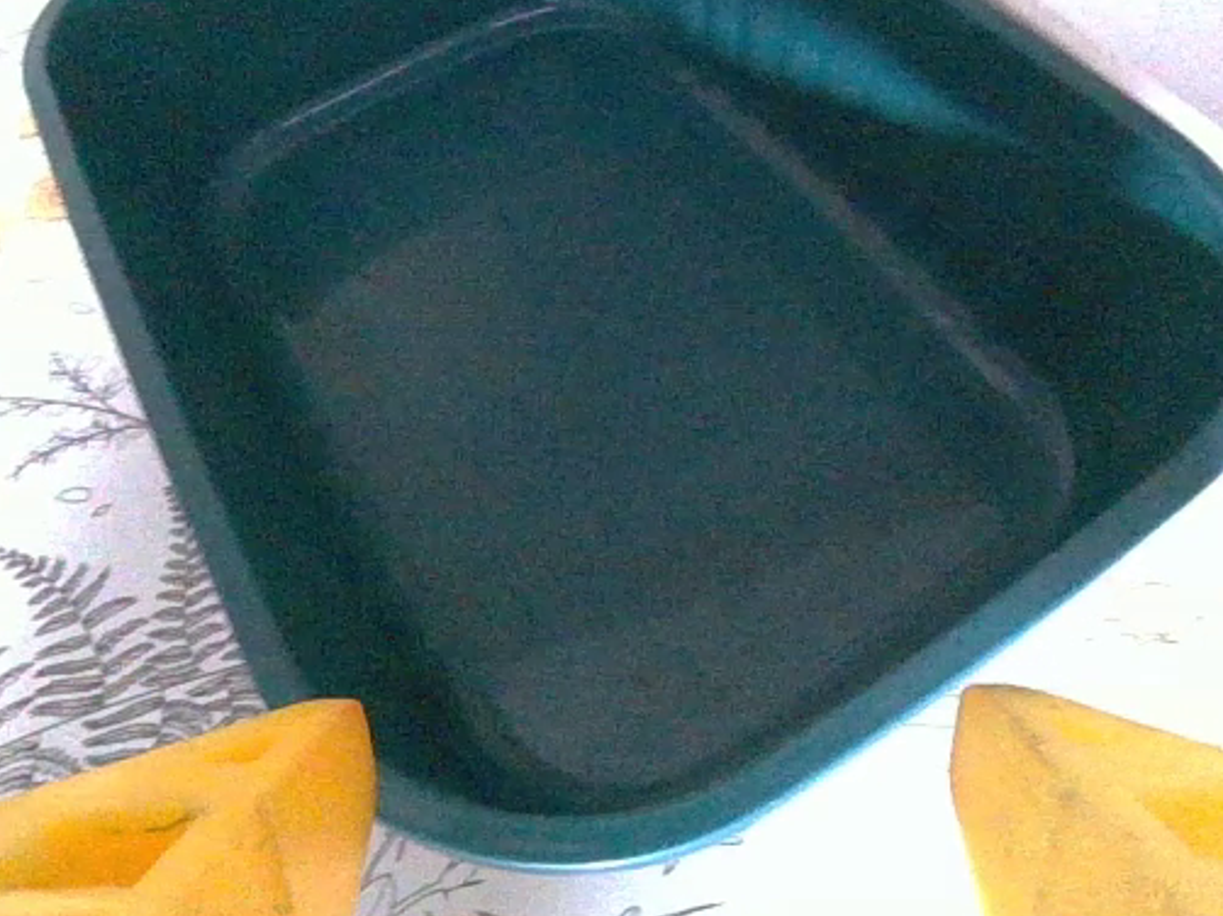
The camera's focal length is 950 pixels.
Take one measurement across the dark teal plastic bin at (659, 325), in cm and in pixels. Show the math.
Physical size ≈ 16.5 cm
Edges: (176, 484), (1121, 98)
Size in the image = √((1121 - 176)² + (484 - 98)²) = 1021 px
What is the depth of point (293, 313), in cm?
23.5
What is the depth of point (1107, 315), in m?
0.175
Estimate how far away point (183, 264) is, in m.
0.216
